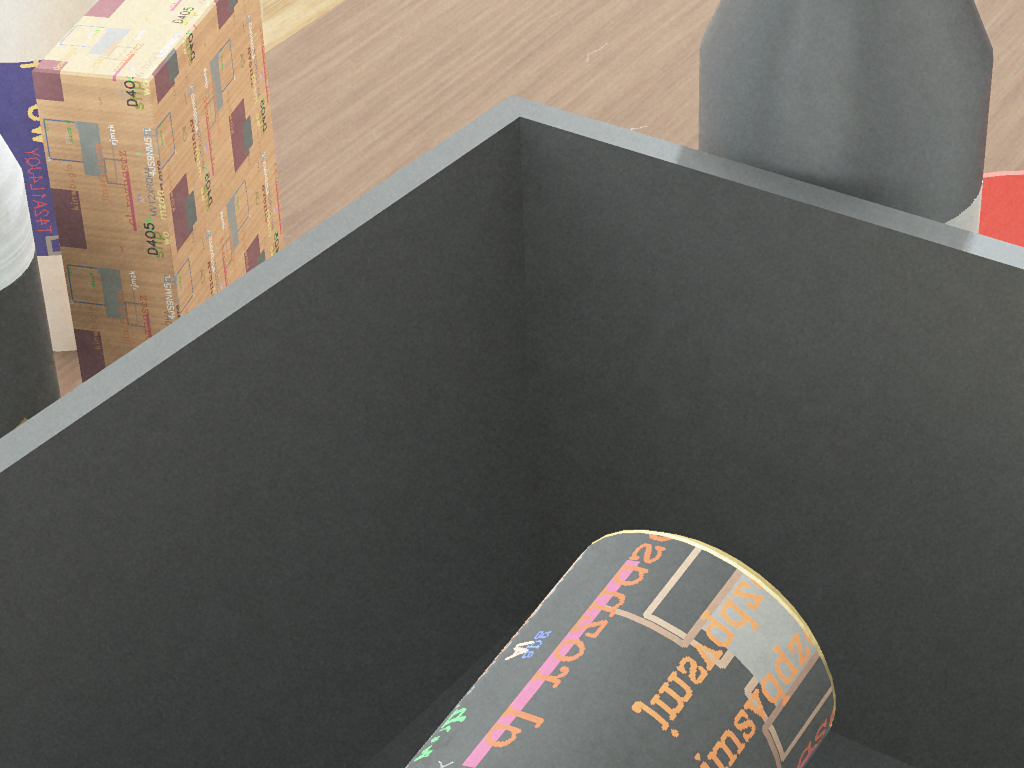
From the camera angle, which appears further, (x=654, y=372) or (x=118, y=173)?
(x=118, y=173)

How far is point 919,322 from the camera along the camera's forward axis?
1.909 ft

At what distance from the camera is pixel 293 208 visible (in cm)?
93.4

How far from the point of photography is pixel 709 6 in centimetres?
107.5

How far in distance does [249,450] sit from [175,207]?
0.548 feet

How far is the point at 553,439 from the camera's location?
681mm

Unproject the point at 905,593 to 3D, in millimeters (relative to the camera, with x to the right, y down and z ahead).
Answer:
(104, 56, 628)

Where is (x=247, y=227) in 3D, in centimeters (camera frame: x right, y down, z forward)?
(-8.7, -5.2, 78.3)

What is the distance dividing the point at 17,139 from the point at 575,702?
1.343 ft

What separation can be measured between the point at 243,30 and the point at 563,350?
0.174 m

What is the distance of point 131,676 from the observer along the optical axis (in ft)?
1.845

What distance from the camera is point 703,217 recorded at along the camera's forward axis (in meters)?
0.607

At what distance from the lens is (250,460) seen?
575mm

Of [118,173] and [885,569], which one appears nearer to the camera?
[885,569]

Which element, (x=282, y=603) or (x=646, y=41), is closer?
(x=282, y=603)

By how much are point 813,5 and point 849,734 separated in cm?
21.0

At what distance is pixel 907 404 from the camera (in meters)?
0.597
